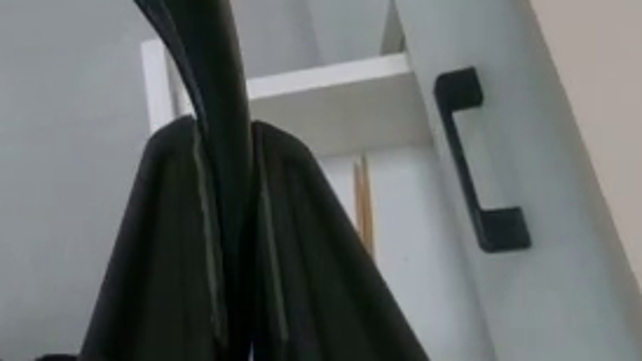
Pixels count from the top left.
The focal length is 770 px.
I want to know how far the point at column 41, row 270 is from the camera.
about 104.5 cm

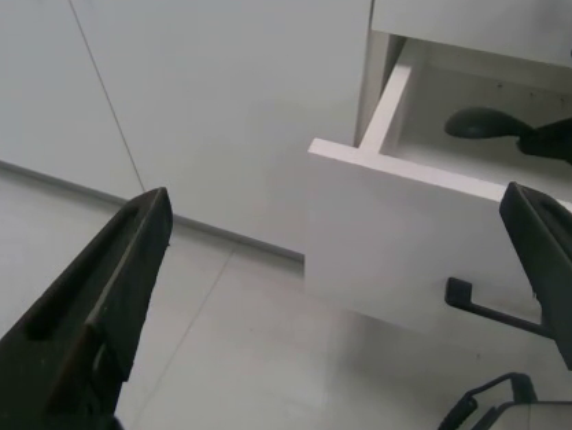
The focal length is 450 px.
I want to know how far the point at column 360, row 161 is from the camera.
about 32.9 cm

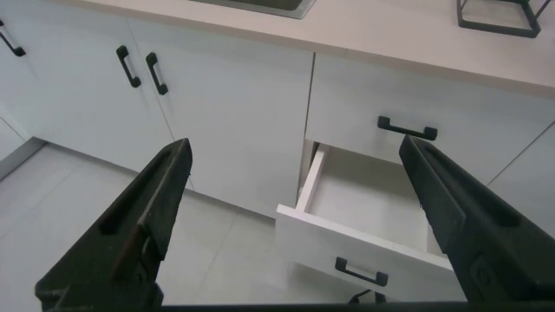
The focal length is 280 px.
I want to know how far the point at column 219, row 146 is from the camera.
about 75.1 cm

